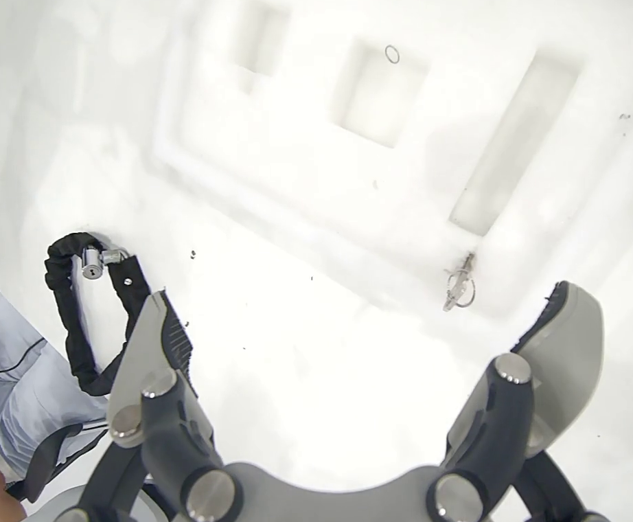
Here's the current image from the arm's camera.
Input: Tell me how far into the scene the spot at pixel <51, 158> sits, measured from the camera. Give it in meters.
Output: 0.418
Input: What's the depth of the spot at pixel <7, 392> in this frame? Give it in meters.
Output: 0.754
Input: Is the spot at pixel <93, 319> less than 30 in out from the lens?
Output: yes
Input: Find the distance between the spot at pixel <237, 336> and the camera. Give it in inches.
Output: 13.1
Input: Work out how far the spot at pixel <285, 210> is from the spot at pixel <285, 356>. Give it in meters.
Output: 0.146
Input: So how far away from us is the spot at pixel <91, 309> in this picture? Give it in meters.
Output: 0.447
